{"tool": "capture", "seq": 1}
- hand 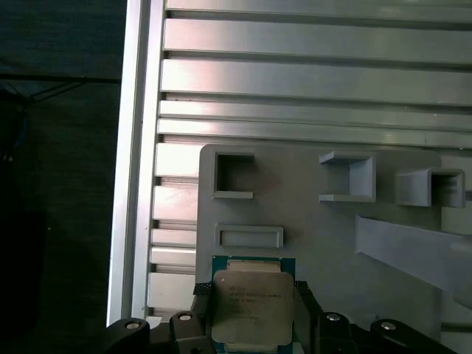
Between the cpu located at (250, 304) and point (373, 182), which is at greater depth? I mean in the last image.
point (373, 182)
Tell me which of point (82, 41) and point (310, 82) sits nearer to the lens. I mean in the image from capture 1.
point (310, 82)
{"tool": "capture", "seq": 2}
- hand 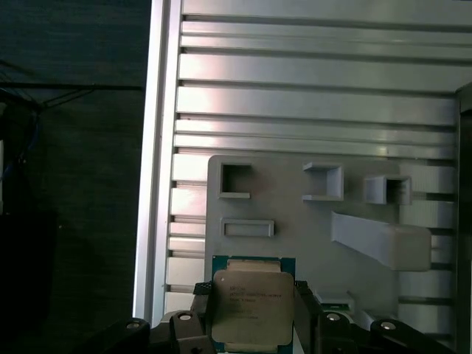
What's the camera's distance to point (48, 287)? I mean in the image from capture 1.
1092mm
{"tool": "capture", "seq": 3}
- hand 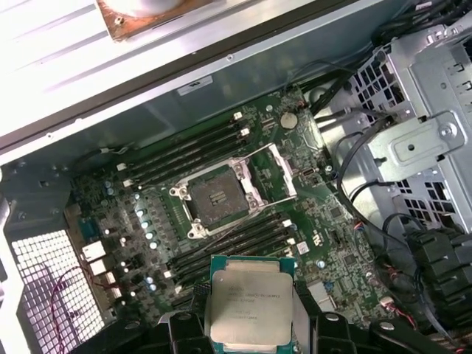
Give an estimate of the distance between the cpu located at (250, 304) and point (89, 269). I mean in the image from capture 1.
1125mm
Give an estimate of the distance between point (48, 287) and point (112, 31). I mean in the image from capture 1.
1019mm
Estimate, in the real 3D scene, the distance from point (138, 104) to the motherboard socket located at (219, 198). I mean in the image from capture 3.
169mm
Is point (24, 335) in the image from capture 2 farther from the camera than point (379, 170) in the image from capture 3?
yes
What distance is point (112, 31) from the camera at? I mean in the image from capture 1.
1147mm
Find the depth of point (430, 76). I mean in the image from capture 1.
270mm
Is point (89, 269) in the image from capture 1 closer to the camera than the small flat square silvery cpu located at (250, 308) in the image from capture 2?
no
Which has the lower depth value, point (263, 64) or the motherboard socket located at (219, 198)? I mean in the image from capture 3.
point (263, 64)
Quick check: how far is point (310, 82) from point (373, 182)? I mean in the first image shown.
112mm
